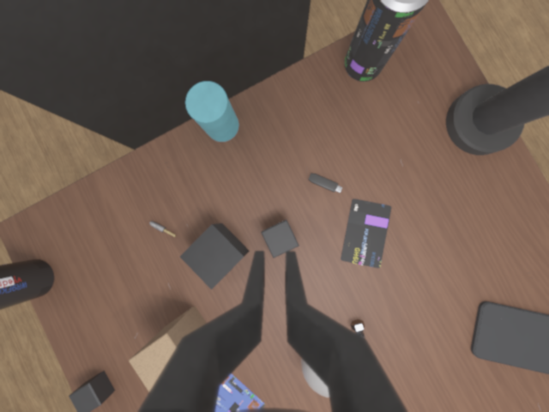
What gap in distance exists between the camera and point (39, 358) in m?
1.282

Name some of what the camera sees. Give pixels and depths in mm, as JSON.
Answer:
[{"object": "card", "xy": [365, 233], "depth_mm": 363}, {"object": "block", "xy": [280, 239], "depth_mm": 331}, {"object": "cylinder", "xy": [212, 111], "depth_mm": 299}, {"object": "cube", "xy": [214, 254], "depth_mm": 315}, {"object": "plug", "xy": [324, 183], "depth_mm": 363}, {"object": "can", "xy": [379, 35], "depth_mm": 277}]

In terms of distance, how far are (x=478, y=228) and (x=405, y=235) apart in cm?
9.6

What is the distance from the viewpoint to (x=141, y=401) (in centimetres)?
36.5

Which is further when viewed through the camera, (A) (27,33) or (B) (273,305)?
(A) (27,33)

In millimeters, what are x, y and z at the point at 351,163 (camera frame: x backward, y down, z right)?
(-368, -58, 105)

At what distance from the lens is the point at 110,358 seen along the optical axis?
369 mm

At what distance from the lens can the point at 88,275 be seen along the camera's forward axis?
0.375 meters

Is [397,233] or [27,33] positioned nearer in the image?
[397,233]

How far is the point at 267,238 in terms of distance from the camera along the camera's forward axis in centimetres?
33.2

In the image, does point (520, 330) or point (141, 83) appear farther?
point (141, 83)

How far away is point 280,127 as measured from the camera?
373 millimetres

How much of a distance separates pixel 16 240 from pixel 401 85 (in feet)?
1.909

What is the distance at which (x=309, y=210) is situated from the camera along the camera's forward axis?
367mm

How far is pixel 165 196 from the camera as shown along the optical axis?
1.232 ft

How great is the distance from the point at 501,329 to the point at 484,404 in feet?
0.335

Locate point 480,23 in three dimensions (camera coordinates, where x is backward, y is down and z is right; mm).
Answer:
(-1270, -862, 975)

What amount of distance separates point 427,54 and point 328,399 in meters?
0.486
